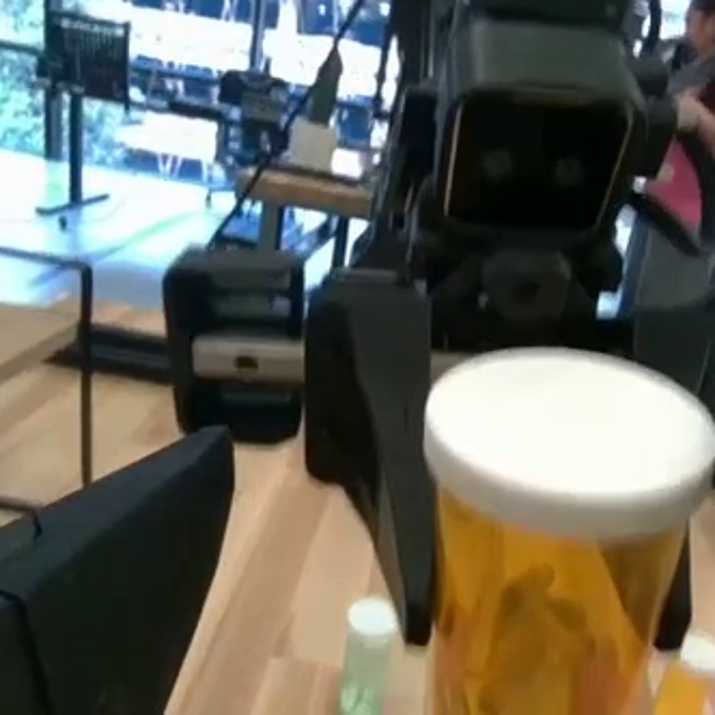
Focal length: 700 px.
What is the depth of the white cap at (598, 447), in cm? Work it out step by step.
Actual size ≈ 4.2 cm
Edge pixels: (426, 419), (711, 466)
Size in the image = √((711 − 426)² + (466 − 419)²) = 289 px
Distance = focal length × actual size / size in the image = 700 × 4.2 / 289 = 10.2 cm
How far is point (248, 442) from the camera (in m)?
0.204
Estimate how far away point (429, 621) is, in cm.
12.5
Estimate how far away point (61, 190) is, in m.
4.151
